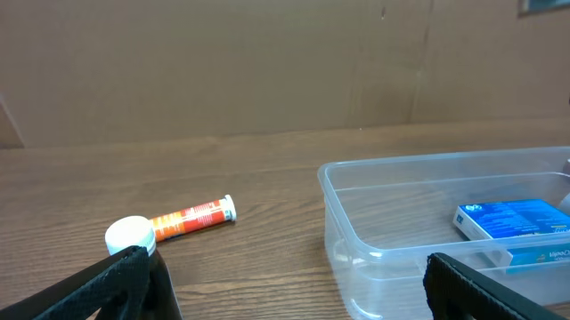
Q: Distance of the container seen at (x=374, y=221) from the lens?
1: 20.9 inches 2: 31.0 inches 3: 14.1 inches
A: 3
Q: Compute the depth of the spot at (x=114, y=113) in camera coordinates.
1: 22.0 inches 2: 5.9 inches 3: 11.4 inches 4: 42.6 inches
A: 1
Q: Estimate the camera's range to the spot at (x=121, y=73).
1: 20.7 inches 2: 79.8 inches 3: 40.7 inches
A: 1
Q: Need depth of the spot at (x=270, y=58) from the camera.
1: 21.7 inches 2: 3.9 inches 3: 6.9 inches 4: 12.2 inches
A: 1
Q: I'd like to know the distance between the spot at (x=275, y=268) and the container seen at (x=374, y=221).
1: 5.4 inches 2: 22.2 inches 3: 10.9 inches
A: 1
